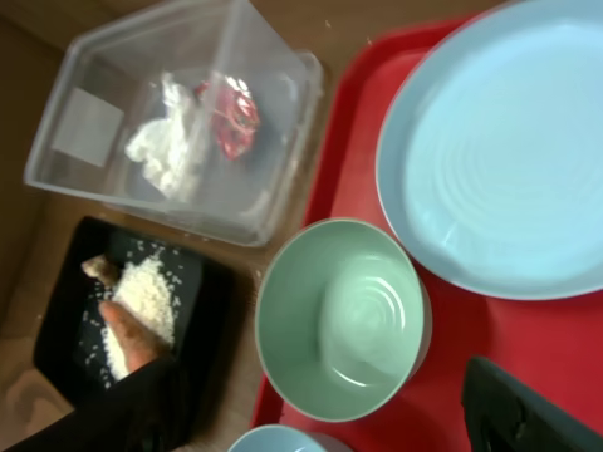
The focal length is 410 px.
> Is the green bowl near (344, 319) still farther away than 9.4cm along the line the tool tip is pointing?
Yes
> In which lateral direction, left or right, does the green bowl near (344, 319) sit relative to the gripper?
right
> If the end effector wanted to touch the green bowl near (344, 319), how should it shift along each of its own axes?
Right by 1.5cm, down by 10.8cm and forward by 16.2cm
